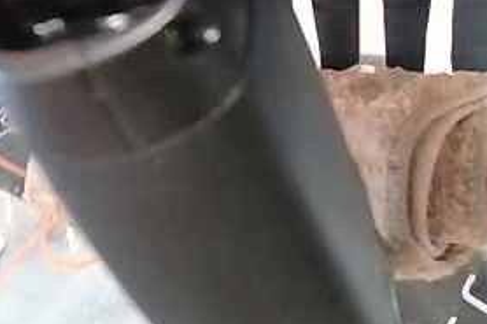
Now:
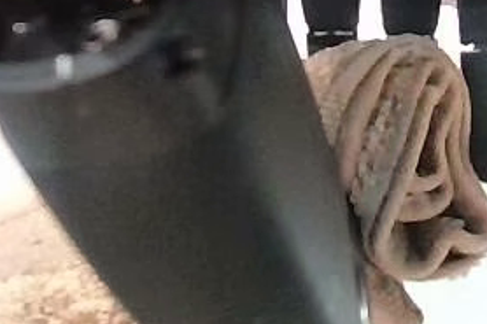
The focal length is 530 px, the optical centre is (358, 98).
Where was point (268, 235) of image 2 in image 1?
on the gripper
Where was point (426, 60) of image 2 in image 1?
moved
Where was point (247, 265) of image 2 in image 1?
on the gripper
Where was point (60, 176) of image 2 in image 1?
on the gripper
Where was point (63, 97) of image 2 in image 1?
on the gripper
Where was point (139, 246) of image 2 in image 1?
on the gripper
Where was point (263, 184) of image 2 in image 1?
on the gripper
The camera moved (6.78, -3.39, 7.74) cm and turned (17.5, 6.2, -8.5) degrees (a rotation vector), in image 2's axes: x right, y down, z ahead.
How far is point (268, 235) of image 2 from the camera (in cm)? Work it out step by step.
Match in image 1: it moves with the camera, so can't triangulate
Depth ≈ 7.2 cm
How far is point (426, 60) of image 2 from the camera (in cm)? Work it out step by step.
Match in image 1: it moved, so can't triangulate
Depth ≈ 9.0 cm
